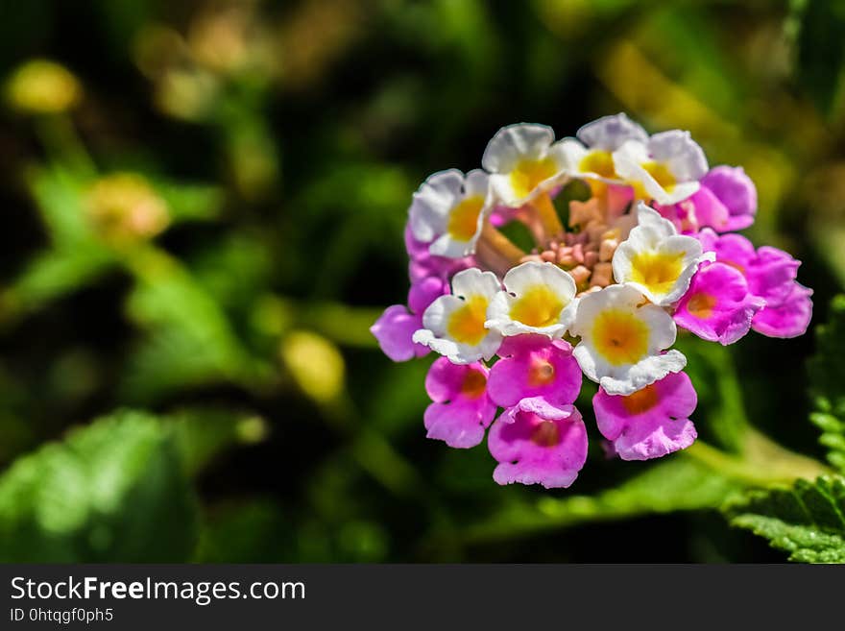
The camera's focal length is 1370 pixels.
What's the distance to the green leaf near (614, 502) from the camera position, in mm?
It's about 111 millimetres away.

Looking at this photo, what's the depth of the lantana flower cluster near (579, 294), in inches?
Somewhere near 4.0 inches.

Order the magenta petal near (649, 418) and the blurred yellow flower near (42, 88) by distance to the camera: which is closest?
Going with the magenta petal.

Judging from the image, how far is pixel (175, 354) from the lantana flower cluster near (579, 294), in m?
Best guess: 0.066 metres.

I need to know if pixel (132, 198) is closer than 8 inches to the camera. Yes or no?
yes

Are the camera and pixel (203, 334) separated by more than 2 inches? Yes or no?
yes

